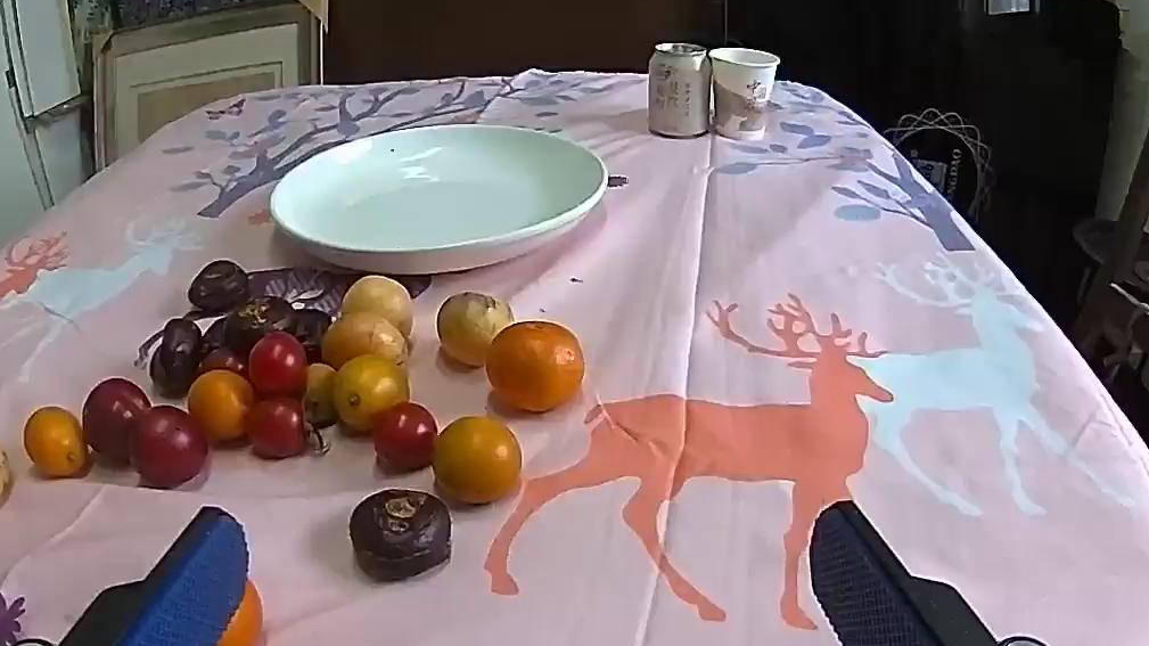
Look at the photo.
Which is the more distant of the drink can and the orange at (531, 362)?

drink can

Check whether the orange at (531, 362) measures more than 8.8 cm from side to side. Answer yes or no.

no

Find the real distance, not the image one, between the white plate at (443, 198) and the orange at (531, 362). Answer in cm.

27.3

